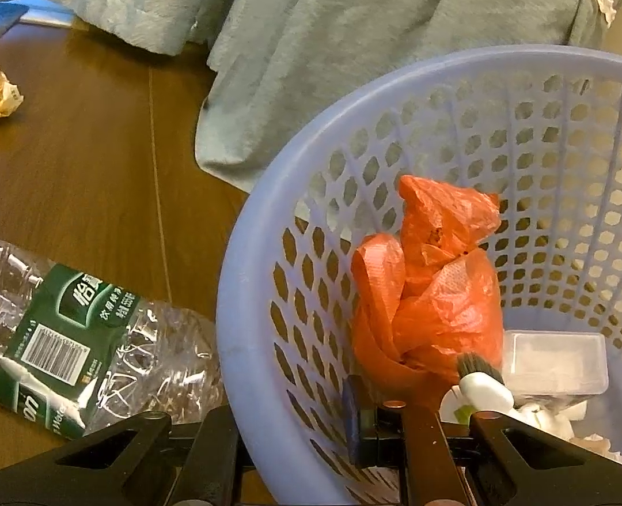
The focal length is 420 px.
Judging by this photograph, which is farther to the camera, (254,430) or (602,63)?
(602,63)

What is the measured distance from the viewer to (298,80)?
1.217ft

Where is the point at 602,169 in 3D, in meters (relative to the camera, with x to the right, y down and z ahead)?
(0.161, -0.050, 0.193)

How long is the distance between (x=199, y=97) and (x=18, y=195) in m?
0.317

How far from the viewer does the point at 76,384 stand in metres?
0.160

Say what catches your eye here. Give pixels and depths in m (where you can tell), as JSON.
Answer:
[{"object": "orange plastic bag", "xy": [433, 287]}, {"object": "clear box", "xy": [555, 362]}, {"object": "lilac basket", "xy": [549, 57], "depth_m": 0.173}, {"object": "small brush", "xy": [480, 380]}, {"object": "bottle", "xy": [53, 327]}]

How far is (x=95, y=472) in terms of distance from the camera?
5.9 centimetres

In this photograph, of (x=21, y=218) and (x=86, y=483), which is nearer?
(x=86, y=483)

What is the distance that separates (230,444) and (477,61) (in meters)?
0.181

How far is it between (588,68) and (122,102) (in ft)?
1.477

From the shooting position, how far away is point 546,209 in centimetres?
21.2

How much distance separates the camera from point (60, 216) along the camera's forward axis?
0.888 ft

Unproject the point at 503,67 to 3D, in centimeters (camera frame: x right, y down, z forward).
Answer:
(9.1, -9.0, 17.4)

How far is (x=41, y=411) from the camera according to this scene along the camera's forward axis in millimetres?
149

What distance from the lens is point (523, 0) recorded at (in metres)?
0.296

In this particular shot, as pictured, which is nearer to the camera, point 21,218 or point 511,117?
point 511,117

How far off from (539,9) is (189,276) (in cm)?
37.3

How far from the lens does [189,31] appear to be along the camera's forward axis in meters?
0.563
